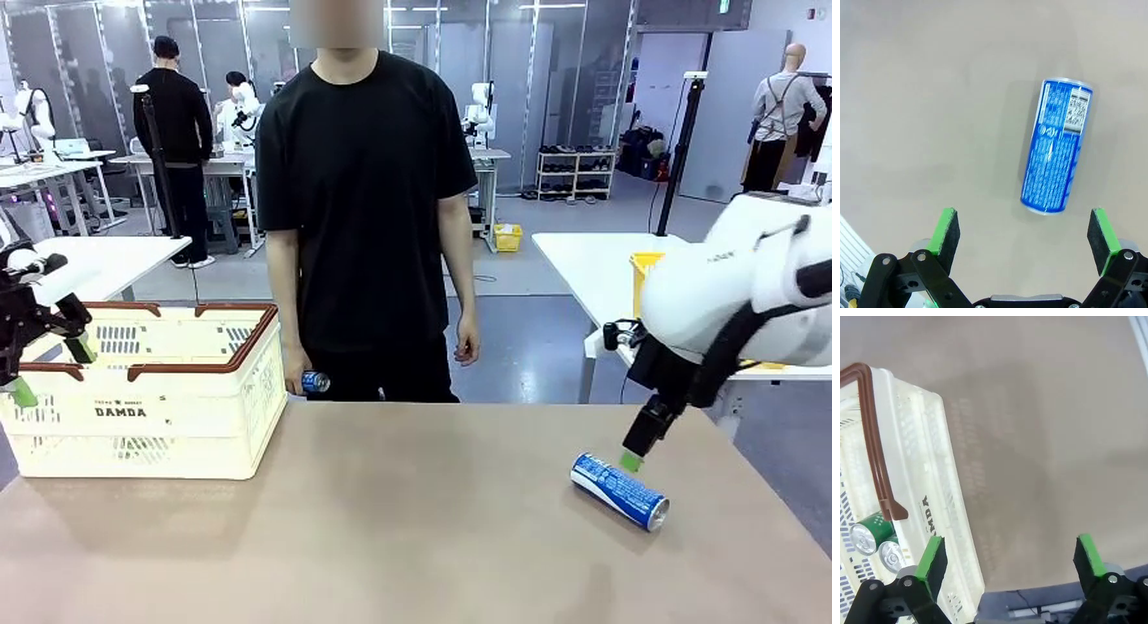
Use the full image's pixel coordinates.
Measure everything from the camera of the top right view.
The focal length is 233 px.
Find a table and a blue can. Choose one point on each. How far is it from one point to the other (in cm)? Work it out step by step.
Table: at (917, 96), depth ≈ 25.5 cm
Blue can: at (1056, 154), depth ≈ 22.2 cm
Gap in the image plane ≈ 17.6 cm
Depth gap = 25.5 − 22.2 = 3.3 cm
Distance = √(gap in the image plane² + depth gap²) = √(17.6² + 3.3²) = 17.9 cm
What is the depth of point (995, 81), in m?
0.254
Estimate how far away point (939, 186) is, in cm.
28.2
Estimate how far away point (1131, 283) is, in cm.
8.8
